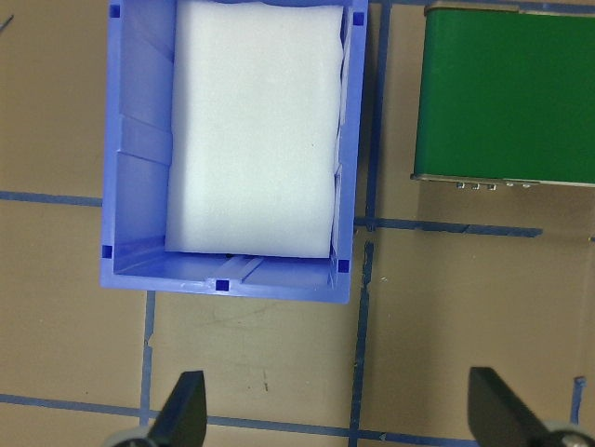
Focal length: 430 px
Report the depth value at the spot at (411, 240). Measure in millimetres.
470mm.
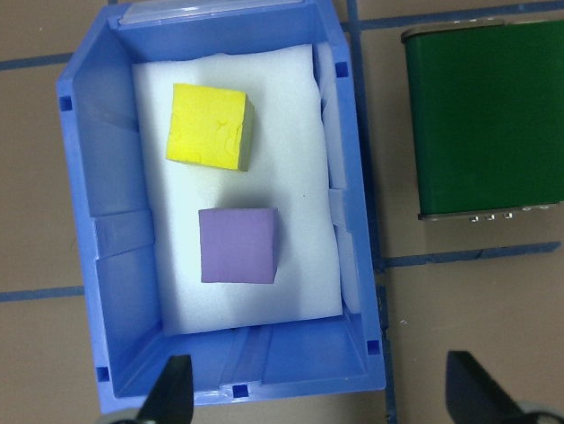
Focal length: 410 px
Report the depth value at the spot at (83, 267). Measure in millimetres.
292mm.
